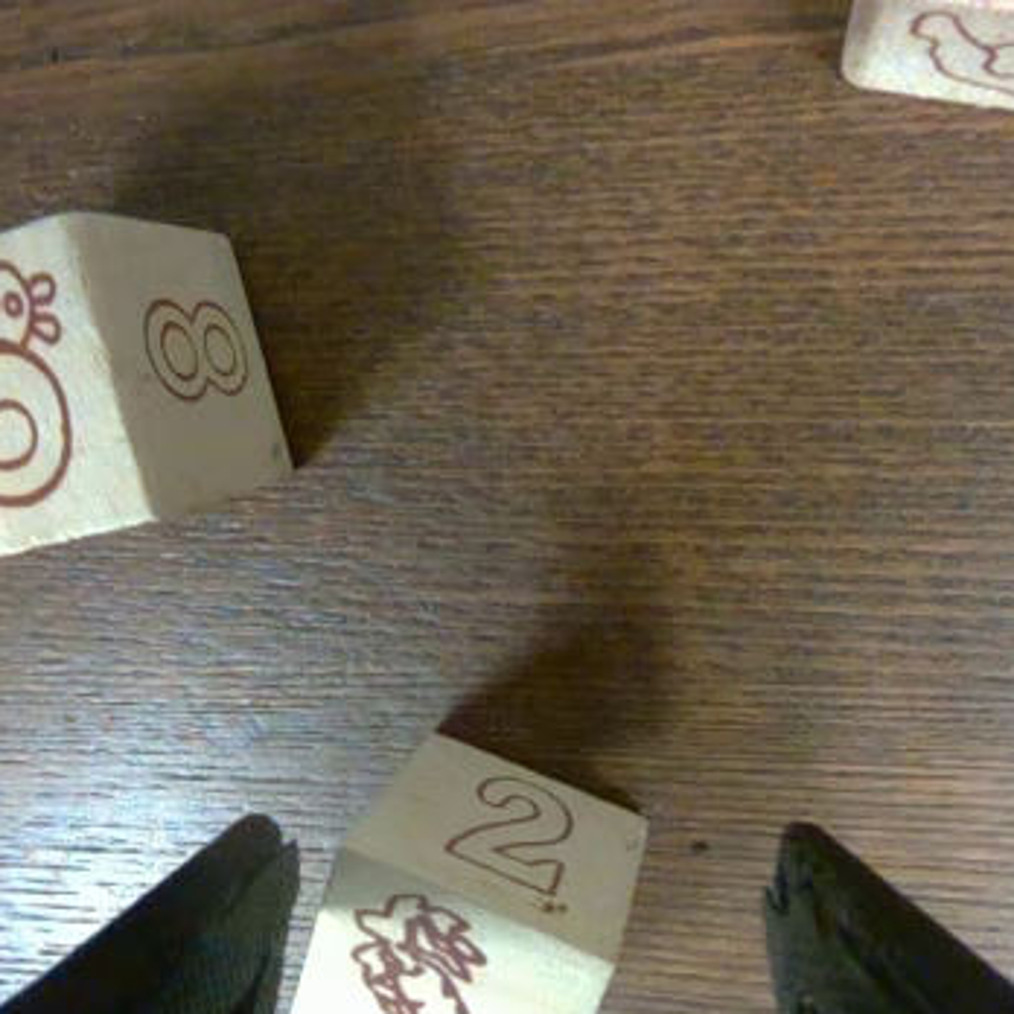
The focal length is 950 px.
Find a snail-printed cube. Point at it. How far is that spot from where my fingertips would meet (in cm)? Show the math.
Where the fingertips would meet: pixel (523, 869), depth ≈ 9.5 cm
Snail-printed cube: pixel (62, 348), depth ≈ 9.1 cm
Ahead = object depth - fingertip depth = 9.1 - 9.5 = -0.4 cm
Right of the fingertips ≈ -4.4 cm
Down from the fingertips ≈ -5.2 cm
Straight-line distance = √(ahead² + right² + down²) = √((-0.4)² + (-4.4)² + (-5.2)²) = 6.8 cm
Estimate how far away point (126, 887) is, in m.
0.143
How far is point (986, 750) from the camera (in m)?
0.108
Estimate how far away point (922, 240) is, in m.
0.099
